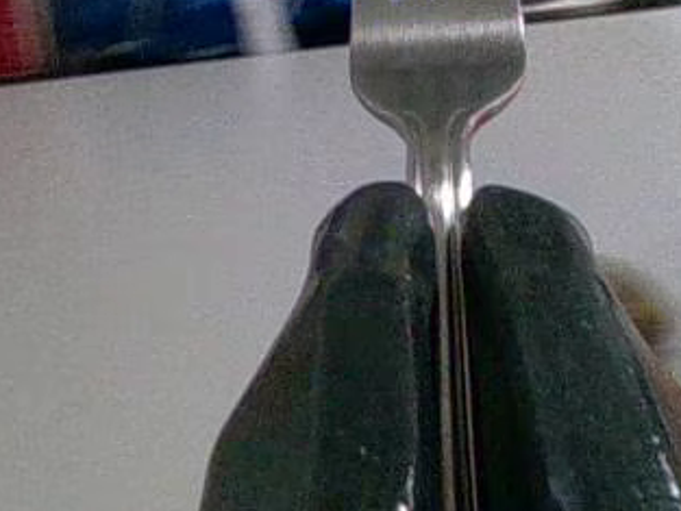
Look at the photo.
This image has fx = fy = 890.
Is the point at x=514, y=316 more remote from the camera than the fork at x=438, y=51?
Nope.

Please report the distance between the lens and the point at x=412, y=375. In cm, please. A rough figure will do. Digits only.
7

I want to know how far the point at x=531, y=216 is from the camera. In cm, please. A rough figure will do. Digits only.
9

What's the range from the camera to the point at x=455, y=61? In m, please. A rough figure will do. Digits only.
0.12

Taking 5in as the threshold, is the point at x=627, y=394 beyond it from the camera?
Nope.

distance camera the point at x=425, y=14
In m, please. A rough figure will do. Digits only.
0.13

